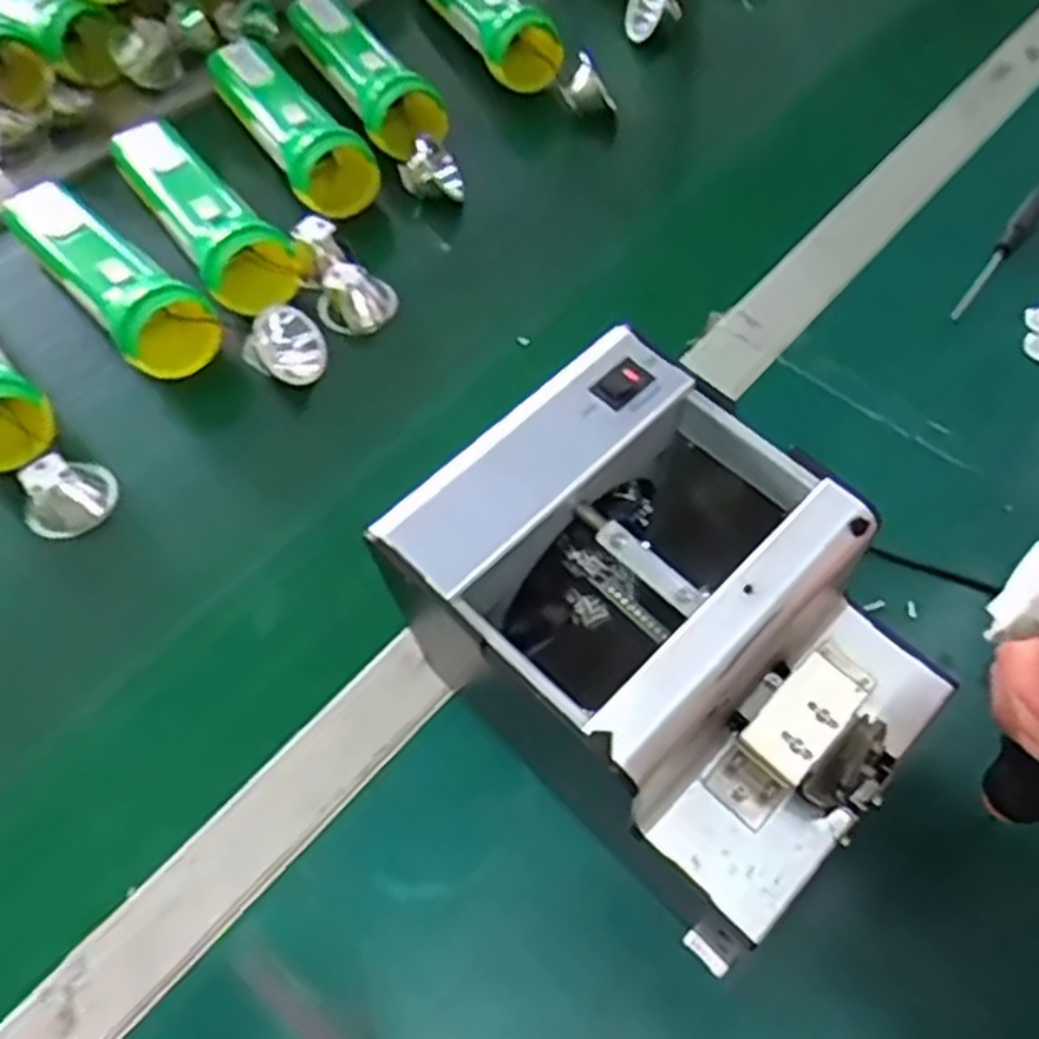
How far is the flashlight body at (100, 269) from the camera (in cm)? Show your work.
Endpoints: (24, 190), (203, 369)
True size ≈ 14.7 cm
Size in pixels = √((203 - 24)² + (369 - 190)²) = 253 px
Focal length ≈ 890 px
Distance from the camera = focal length · true size / size in pixels = 890 · 14.7 / 253 = 51.7 cm
